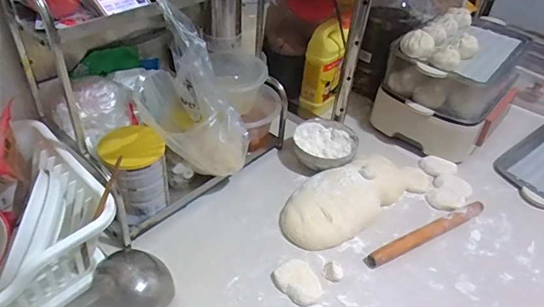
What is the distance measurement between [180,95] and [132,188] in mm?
168

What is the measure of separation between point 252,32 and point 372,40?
347mm

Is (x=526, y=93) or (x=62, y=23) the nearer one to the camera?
(x=62, y=23)

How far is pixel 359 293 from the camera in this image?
69.5 cm

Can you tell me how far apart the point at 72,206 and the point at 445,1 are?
146.0 cm

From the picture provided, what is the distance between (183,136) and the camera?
695 mm

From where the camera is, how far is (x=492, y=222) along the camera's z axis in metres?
0.846

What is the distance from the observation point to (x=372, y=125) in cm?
107.3

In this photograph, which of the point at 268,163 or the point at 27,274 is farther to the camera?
the point at 268,163

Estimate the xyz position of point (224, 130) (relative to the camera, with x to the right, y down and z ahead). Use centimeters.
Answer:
(-8.2, -4.0, 75.0)

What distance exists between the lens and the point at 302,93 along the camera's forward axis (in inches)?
43.18

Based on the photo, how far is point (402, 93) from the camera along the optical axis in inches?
38.43

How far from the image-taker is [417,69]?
0.931 m

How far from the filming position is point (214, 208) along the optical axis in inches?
32.99

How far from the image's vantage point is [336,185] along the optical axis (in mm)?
826

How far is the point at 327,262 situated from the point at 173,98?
381 mm

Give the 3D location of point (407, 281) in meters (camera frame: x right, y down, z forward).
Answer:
(0.227, 0.214, 0.724)

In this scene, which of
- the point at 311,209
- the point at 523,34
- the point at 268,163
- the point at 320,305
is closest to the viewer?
the point at 320,305

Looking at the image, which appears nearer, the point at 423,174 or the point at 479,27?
the point at 423,174

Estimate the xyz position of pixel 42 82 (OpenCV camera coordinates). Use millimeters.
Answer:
(-375, -116, 707)

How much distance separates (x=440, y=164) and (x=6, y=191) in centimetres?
83.9

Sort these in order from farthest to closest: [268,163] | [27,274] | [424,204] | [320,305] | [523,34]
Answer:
1. [523,34]
2. [268,163]
3. [424,204]
4. [320,305]
5. [27,274]

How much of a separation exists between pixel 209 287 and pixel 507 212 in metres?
0.611
